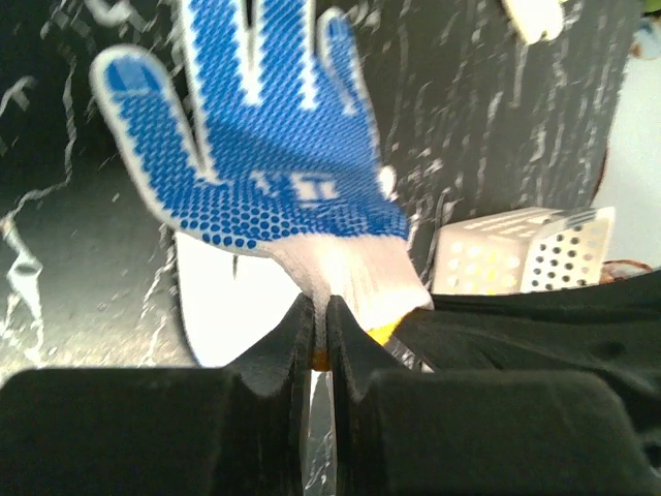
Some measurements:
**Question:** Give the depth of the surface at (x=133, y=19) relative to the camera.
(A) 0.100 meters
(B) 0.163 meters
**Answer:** B

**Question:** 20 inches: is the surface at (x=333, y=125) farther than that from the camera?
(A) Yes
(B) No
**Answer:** B

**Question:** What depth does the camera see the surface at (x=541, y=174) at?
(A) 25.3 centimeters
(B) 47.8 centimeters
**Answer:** B

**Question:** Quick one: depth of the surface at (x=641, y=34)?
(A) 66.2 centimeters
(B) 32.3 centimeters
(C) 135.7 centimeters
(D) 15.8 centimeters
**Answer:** A

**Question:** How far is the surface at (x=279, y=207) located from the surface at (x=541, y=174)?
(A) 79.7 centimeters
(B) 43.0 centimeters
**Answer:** B

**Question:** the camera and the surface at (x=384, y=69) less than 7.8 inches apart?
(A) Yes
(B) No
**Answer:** B

